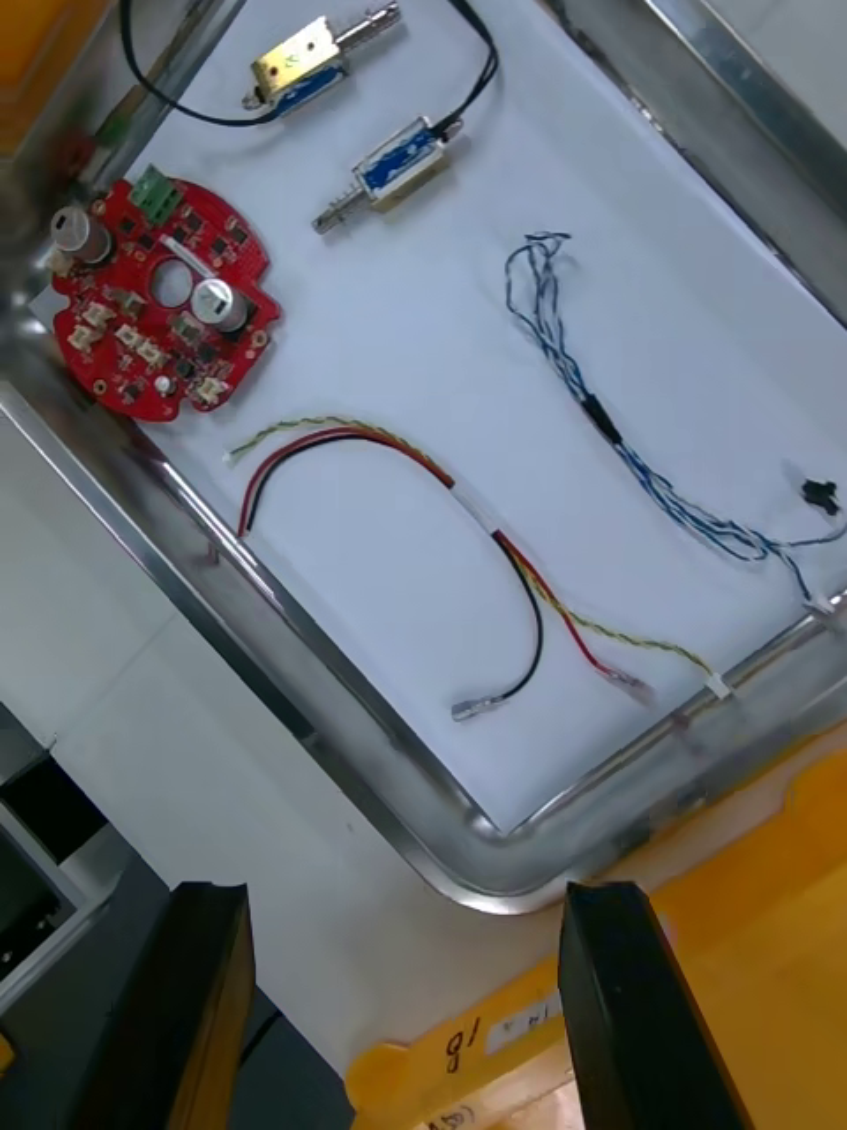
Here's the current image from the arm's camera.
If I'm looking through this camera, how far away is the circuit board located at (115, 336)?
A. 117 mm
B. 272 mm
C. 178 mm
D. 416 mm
B

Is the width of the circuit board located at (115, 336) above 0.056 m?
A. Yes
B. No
A

